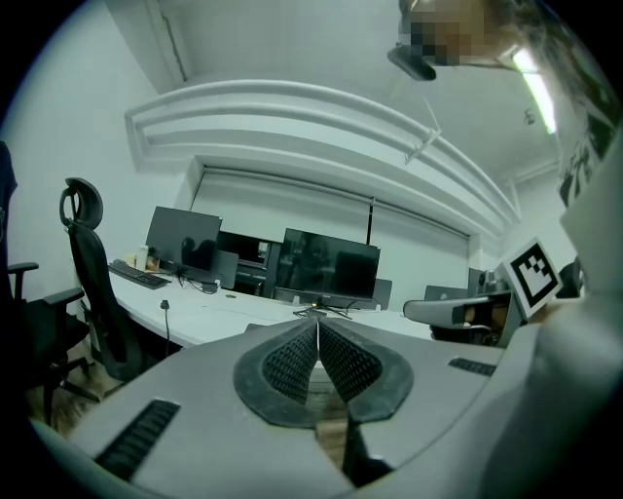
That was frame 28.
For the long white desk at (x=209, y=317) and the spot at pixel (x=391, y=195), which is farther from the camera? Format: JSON {"answer": "spot at pixel (x=391, y=195)"}
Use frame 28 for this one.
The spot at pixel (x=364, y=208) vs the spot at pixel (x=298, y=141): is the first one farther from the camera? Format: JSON {"answer": true}
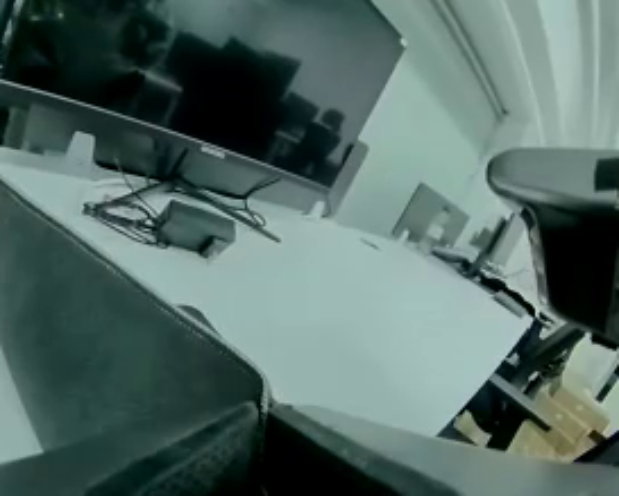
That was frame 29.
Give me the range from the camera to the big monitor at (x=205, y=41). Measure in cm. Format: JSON {"answer_cm": 39.1}
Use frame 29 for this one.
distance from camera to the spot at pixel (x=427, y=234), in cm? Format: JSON {"answer_cm": 142.5}
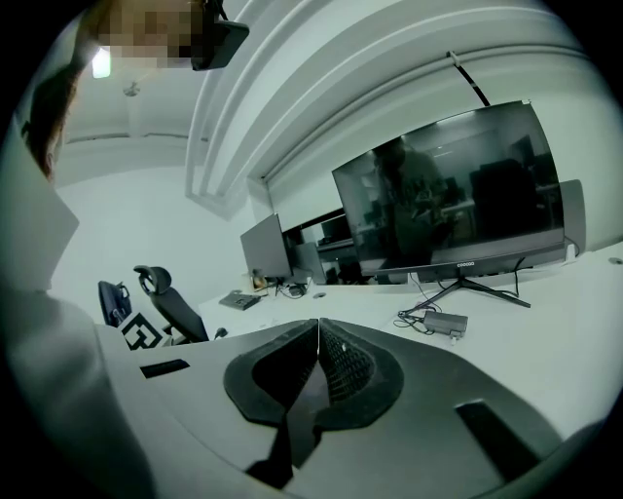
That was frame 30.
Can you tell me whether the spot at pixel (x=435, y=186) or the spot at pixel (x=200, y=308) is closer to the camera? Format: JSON {"answer": "spot at pixel (x=435, y=186)"}
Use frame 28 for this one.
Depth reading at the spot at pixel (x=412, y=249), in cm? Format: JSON {"answer_cm": 139.4}
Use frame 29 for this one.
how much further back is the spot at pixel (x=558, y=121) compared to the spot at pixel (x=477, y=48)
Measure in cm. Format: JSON {"answer_cm": 65.1}
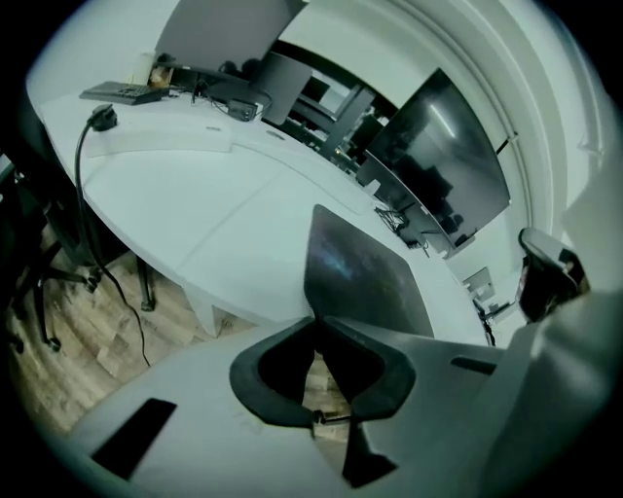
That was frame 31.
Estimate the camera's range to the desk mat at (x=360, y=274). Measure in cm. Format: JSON {"answer_cm": 17.3}
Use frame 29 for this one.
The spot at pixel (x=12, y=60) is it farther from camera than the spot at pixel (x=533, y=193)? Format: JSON {"answer": true}
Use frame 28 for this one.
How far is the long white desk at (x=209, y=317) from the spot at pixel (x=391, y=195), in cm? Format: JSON {"answer_cm": 157.0}
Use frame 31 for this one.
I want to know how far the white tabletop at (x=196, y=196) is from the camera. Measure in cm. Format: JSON {"answer_cm": 11.5}
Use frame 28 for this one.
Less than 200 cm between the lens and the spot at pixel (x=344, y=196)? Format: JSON {"answer": true}
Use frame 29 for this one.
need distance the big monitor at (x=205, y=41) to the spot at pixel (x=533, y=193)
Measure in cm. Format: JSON {"answer_cm": 41.0}
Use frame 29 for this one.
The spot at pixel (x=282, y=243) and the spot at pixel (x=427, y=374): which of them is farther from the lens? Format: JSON {"answer": "spot at pixel (x=282, y=243)"}
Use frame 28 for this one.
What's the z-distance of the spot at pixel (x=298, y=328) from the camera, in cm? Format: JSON {"answer_cm": 8.8}
